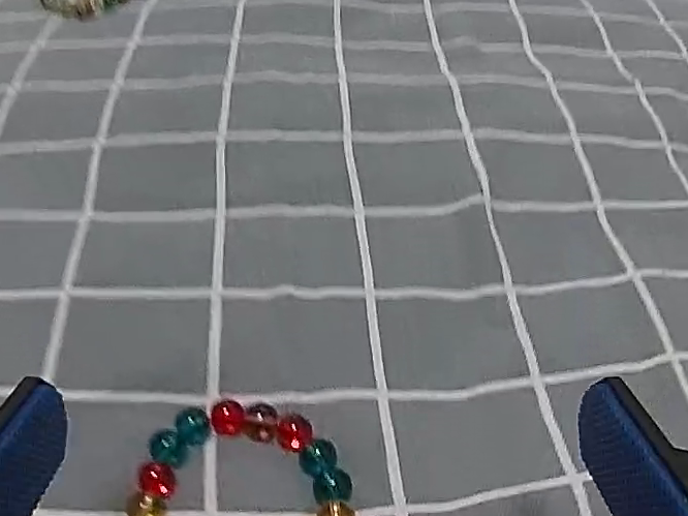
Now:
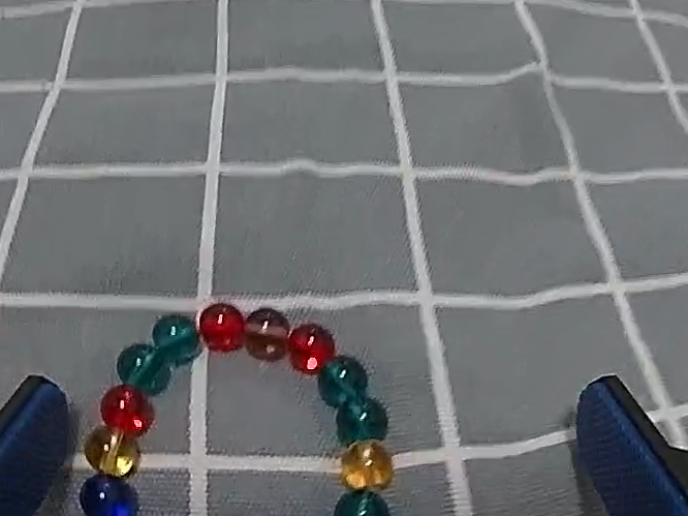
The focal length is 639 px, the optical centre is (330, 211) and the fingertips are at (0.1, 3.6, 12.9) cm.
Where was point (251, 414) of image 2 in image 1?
[250, 482]
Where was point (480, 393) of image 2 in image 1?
[424, 465]
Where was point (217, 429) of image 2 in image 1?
[224, 493]
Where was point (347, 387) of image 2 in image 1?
[321, 461]
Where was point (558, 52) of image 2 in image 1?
[500, 181]
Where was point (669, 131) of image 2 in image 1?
[595, 245]
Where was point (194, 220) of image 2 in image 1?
[203, 334]
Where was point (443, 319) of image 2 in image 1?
[395, 410]
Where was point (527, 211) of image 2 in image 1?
[467, 321]
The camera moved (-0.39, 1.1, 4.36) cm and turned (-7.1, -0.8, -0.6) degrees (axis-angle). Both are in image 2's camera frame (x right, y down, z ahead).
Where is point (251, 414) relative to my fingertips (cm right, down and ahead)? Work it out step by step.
Match in image 1: (250, 482)
Lens distortion: too large to triangulate
Estimated depth ≈ 12.0 cm
Right of the camera ≈ -1.6 cm
Down from the camera ≈ 4.0 cm
Offset = (right, down, depth) - fingertips = (-1.6, 4.0, 12.0) - (0.1, 3.6, 12.9) = (-1.7, 0.4, -0.9) cm
Between the fingers? yes
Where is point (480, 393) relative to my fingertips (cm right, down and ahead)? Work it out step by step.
Match in image 1: (424, 465)
Lens distortion: noticeable, but triangulation still works here
With the camera's turn undone = (424, 465) rotated by (7.1, 0.8, 0.6) degrees = (427, 379)
Shift in x = 427 - 480 = -53 px
Pixels from centre = 427 - 330 = 97 px
Depth = (focal length × move right - pixels from centre × move ahead) / shift = (639 × (-0.39) - 97 × 4.36) / (-53) = (-249.21 - 422.92) / (-53) = -672.13 / (-53) = 12.7 cm
Right of the camera ≈ 3.1 cm
Down from the camera ≈ 3.8 cm
Offset = (right, down, depth) - fingertips = (3.1, 3.8, 12.7) - (0.1, 3.6, 12.9) = (3.0, 0.2, -0.2) cm
Between the fingers? maybe
